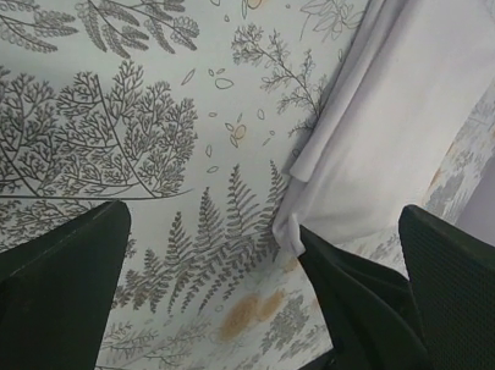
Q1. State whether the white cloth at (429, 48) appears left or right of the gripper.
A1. right

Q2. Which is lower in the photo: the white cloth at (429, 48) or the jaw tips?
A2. the jaw tips

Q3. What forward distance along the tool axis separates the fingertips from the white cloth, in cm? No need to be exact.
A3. 15

